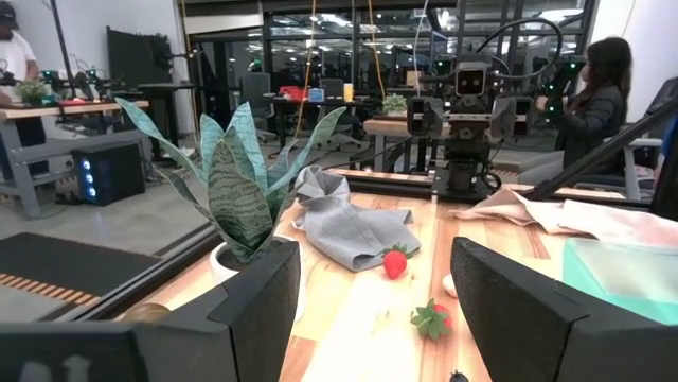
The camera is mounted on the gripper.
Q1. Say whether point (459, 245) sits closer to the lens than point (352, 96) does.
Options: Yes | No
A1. Yes

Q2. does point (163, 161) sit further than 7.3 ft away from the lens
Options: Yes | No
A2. Yes

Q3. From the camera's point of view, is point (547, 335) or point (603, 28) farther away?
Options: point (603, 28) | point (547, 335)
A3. point (603, 28)

